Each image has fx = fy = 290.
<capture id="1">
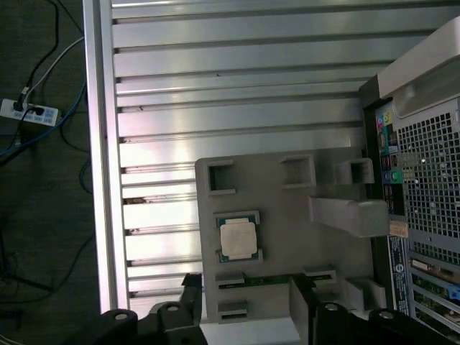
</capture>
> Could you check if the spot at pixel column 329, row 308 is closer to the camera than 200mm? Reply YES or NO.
YES.
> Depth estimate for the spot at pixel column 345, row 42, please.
378mm.
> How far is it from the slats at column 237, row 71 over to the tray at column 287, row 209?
192mm.
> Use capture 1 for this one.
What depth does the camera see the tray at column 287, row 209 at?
362mm.
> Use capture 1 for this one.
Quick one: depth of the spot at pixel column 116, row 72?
370mm.
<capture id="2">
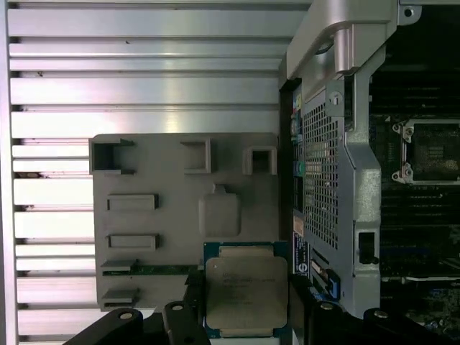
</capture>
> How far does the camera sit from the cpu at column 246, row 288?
144mm.
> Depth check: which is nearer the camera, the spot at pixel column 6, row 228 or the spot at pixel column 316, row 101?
The spot at pixel column 316, row 101.
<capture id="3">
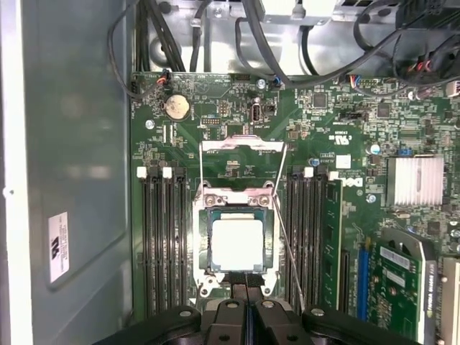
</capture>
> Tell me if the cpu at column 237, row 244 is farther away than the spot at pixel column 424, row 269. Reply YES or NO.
YES.
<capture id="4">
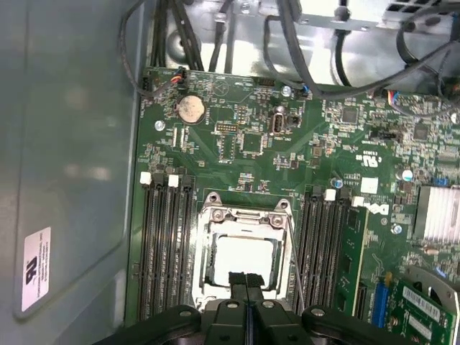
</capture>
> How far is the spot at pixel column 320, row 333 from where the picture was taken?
105mm.
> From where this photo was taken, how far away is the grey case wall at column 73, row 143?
136mm.
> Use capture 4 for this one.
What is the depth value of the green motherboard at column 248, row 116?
223mm.
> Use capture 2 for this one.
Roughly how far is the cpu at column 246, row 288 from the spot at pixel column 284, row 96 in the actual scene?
235mm.
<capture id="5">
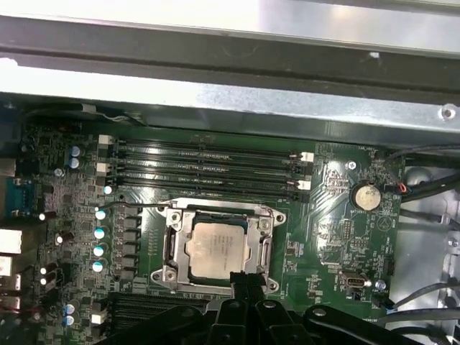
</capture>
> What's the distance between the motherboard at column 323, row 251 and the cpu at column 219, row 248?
85mm.
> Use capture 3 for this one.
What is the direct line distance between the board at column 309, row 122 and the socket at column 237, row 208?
99mm.
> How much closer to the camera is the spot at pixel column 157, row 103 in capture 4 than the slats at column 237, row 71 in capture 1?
153mm.
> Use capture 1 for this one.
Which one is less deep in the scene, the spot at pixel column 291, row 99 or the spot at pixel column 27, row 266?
The spot at pixel column 291, row 99.
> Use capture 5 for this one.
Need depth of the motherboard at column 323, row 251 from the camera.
231mm.
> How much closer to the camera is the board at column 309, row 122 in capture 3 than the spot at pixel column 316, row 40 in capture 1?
128mm.
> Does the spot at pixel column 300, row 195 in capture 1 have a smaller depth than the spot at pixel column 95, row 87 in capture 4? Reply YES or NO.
NO.
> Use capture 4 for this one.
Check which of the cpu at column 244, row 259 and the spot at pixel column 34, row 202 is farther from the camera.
The cpu at column 244, row 259.
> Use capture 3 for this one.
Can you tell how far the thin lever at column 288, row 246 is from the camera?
252mm.
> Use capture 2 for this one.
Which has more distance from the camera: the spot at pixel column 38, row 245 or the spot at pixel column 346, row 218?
The spot at pixel column 38, row 245.
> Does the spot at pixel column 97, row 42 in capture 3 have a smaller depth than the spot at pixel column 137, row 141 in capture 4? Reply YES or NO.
YES.
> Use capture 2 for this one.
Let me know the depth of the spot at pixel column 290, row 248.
330mm.
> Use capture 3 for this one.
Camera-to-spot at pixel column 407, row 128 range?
255mm.
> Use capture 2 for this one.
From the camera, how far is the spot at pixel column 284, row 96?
320mm.
